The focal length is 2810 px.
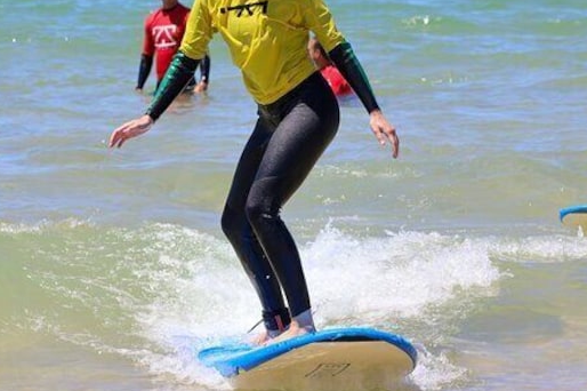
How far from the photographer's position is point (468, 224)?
1605cm

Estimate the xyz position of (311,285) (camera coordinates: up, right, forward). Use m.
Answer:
(-0.43, 0.09, 13.56)

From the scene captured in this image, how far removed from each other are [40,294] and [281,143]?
3448mm

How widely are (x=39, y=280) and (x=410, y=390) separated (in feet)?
12.1

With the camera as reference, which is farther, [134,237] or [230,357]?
[134,237]

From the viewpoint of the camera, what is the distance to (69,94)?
25.5m

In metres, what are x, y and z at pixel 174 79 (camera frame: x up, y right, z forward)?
(0.44, -0.45, 10.56)

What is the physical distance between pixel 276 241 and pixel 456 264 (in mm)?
3692

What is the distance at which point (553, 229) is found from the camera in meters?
15.7

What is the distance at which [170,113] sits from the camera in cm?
2252

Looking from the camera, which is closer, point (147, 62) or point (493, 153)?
point (493, 153)

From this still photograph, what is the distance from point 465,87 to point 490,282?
38.7 feet

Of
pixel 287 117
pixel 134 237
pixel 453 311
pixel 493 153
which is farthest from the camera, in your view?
pixel 493 153

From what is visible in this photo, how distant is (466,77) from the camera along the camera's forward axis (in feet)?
86.6

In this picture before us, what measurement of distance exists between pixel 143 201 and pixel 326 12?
7.03 m

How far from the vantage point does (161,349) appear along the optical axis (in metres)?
11.8

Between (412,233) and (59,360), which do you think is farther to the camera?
(412,233)

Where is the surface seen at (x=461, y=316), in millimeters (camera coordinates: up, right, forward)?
(-538, 753, 12600)

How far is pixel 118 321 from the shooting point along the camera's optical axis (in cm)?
1259

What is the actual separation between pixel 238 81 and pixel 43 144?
6.31m

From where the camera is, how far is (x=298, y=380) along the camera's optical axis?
403 inches

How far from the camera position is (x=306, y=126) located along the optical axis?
10.1 m

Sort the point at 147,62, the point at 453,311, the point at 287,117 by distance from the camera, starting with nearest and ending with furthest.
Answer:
1. the point at 287,117
2. the point at 453,311
3. the point at 147,62
